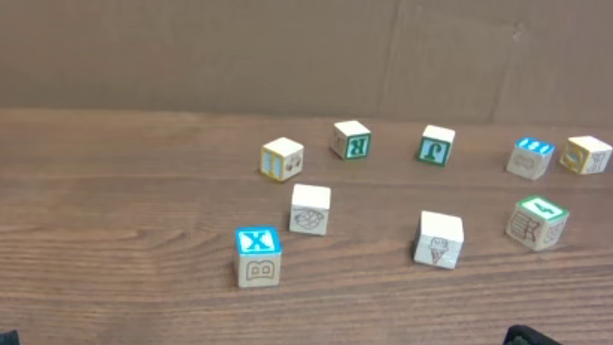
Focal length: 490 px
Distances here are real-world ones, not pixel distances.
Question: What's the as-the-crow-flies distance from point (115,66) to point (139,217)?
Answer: around 27.2 cm

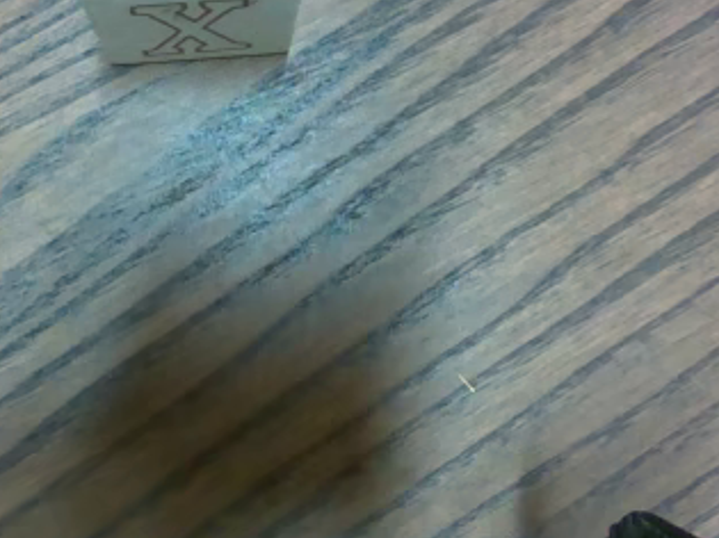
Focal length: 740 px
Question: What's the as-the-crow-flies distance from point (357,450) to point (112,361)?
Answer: around 4.3 cm

